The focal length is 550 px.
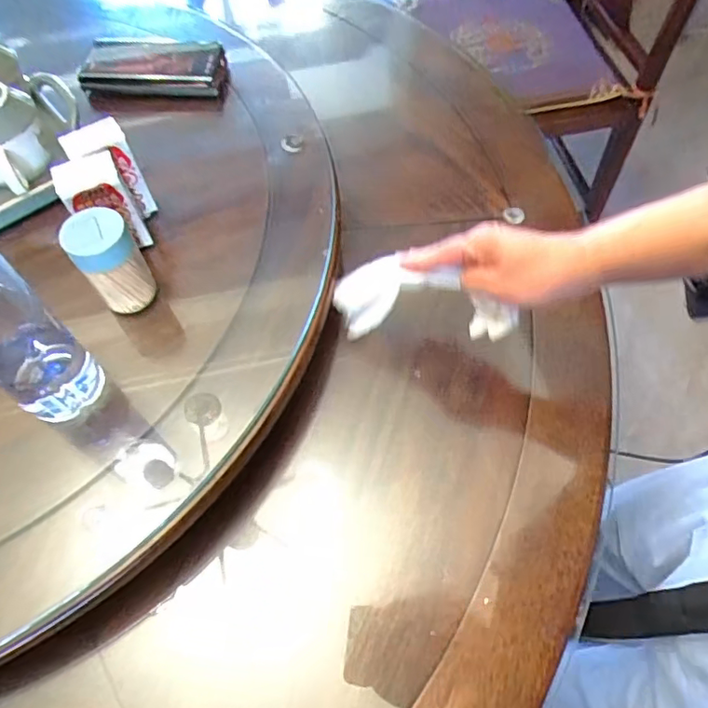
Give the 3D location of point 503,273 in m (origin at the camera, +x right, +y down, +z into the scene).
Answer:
(0.117, -0.063, 0.430)

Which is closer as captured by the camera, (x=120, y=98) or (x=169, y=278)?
(x=169, y=278)

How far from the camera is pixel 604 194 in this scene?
1.529 meters

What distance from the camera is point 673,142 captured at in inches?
66.08

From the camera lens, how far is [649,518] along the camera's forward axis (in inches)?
22.77

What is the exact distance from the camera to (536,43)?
1274 millimetres

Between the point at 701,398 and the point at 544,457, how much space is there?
108.9 centimetres

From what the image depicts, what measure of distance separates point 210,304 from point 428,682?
1.311 ft

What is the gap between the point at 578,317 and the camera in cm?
55.5

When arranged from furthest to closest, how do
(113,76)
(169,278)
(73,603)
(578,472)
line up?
(113,76) > (169,278) > (578,472) > (73,603)

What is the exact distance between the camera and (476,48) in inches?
49.01

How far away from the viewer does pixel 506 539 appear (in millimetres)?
469

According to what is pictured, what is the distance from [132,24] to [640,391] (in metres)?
1.315

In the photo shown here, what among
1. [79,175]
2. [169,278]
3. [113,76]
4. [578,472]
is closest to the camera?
[79,175]

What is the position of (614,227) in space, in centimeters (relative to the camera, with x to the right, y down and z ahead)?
(19.1, -9.3, 40.2)

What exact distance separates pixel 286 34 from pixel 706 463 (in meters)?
1.045

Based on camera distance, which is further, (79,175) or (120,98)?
(120,98)

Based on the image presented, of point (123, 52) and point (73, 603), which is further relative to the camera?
point (123, 52)

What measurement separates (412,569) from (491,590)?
6.6cm

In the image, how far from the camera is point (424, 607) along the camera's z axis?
17.32 inches

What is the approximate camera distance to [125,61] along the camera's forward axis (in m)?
0.626

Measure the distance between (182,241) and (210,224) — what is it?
0.107 ft

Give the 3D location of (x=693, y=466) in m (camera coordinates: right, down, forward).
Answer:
(0.348, 0.115, 0.562)
